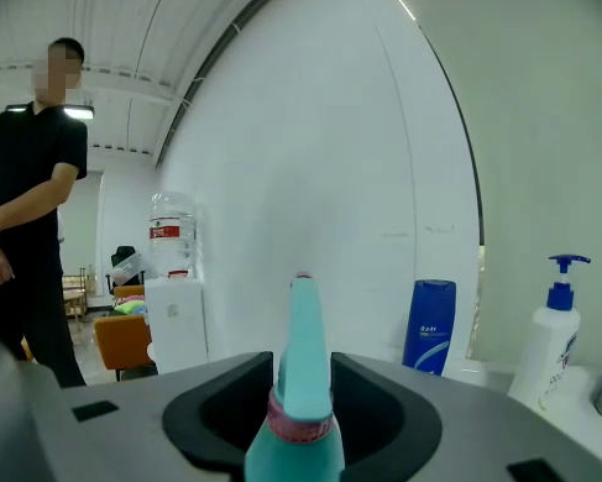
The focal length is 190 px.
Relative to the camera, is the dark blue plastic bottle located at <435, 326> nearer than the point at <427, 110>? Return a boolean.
True
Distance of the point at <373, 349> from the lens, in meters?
0.30
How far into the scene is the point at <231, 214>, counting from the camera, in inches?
27
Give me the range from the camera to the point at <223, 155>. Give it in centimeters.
81
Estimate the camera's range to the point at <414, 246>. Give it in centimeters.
27
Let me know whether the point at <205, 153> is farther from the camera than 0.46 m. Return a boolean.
True
